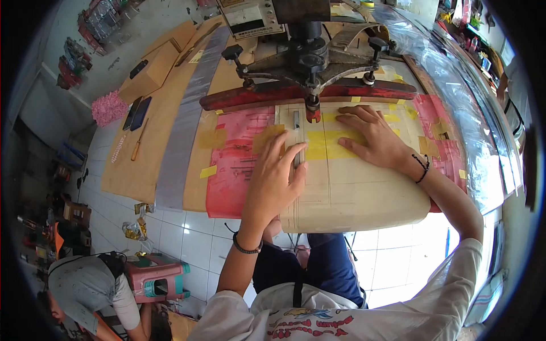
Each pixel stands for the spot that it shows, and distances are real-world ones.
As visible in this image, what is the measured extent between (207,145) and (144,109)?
16.40 inches

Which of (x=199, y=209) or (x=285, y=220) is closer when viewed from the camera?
(x=285, y=220)

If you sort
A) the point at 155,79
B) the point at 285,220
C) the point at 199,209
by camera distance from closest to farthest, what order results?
the point at 285,220, the point at 199,209, the point at 155,79

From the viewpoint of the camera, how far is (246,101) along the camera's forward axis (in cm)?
34.8

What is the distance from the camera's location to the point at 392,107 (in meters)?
0.312

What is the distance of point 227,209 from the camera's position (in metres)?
0.322

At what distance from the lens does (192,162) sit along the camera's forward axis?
1.236 ft

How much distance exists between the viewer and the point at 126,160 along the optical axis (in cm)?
45.3

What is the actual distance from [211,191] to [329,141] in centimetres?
25.2

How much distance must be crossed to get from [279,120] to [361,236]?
0.980 metres

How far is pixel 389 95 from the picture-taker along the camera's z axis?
0.924ft

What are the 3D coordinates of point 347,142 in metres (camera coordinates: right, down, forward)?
(0.144, -0.046, 0.300)

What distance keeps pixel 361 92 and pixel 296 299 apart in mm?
531

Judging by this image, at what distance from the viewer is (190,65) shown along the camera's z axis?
55.5cm

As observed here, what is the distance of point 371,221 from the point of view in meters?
0.270

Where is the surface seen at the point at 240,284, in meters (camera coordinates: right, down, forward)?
(-0.063, 0.255, 0.315)

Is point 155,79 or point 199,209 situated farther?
point 155,79

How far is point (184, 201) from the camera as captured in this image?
0.347 m

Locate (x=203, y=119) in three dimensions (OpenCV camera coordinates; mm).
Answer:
(-171, -124, 418)

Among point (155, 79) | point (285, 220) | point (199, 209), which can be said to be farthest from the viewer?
point (155, 79)

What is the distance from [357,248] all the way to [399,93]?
0.999 meters

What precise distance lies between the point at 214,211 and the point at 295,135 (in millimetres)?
222
